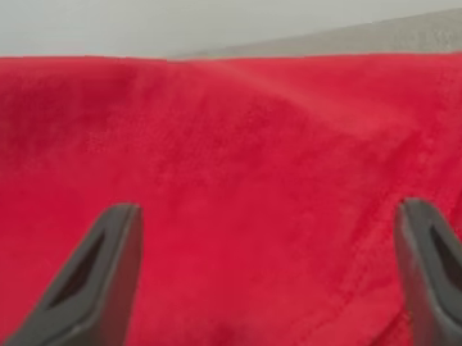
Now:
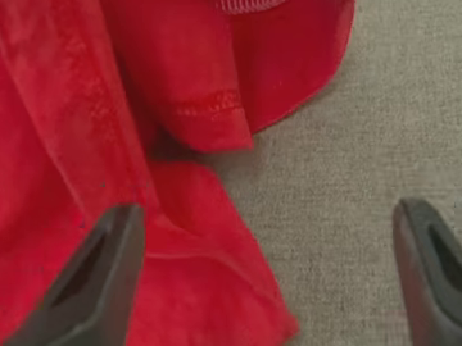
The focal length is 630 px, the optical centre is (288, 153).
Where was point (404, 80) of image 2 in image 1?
out of view
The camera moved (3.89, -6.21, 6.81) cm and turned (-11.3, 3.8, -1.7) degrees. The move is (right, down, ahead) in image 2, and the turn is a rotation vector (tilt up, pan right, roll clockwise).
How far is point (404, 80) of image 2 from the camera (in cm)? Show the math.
Same point in image 1: out of view, so can't triangulate
Estimated depth ~ 21.1 cm
